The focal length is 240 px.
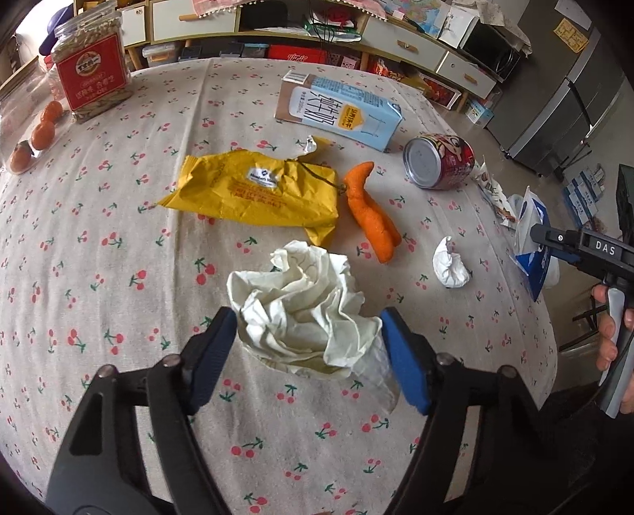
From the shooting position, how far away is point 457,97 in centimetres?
110.1

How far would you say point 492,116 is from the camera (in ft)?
3.801

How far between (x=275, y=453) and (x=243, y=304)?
0.302 ft

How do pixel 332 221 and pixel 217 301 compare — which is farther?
pixel 332 221

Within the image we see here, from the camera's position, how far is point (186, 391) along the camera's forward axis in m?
0.062

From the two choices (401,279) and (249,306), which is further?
(401,279)

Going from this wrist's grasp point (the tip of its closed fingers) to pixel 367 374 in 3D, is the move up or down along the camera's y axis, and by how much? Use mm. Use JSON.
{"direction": "down", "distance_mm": 20}

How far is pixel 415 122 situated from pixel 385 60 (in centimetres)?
103.9

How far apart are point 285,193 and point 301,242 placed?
4.1cm

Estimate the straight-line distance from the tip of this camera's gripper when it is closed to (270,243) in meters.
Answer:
0.057

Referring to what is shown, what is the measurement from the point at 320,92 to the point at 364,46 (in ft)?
3.444

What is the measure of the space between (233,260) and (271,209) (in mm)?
40

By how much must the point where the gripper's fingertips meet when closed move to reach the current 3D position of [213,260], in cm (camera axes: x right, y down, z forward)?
(-5.9, -2.8, 1.7)

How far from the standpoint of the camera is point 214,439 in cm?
9.8

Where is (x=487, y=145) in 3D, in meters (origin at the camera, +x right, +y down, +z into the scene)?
(1.138, -0.654, 1.122)

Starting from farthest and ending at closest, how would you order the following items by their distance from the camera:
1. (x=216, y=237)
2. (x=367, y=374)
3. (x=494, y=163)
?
(x=494, y=163), (x=216, y=237), (x=367, y=374)

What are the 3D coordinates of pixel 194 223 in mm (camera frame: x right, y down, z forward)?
(-76, -18, 154)

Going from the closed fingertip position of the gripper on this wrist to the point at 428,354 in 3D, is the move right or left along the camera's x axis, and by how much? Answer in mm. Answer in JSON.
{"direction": "right", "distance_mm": 45}

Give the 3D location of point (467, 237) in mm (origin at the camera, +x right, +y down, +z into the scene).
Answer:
(164, -12, 210)

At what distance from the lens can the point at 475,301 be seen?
0.585 ft

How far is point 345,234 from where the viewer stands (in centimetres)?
17.8

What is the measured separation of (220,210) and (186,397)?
10.5cm

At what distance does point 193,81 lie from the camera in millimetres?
230

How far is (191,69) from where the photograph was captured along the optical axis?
0.245 m

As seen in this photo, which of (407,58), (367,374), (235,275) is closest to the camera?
(367,374)

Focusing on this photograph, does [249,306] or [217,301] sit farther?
[217,301]

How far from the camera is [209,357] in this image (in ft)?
0.259
